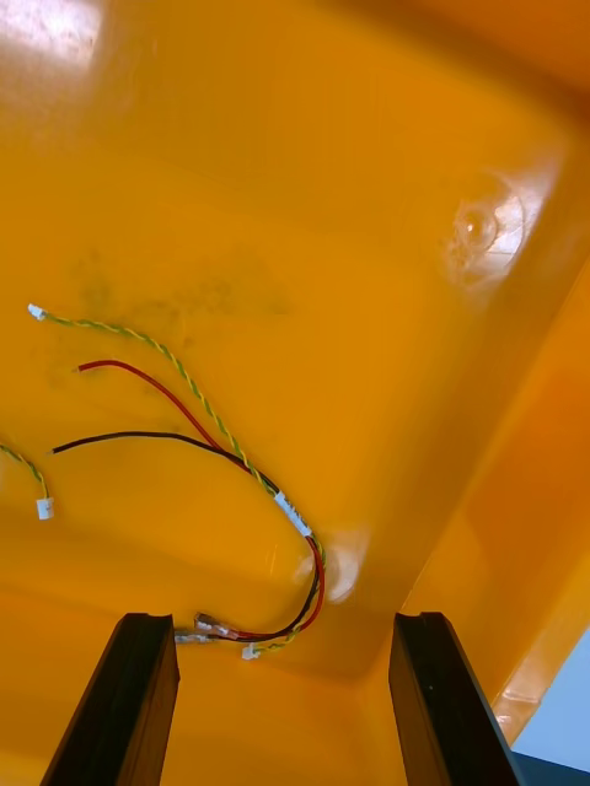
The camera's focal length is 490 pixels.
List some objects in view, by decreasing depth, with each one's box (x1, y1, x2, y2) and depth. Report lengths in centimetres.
1. wire harness: [28, 305, 326, 660], 22.1 cm
2. wire harness: [0, 443, 53, 519], 19.7 cm
3. yellow plastic bin: [0, 0, 590, 786], 17.6 cm

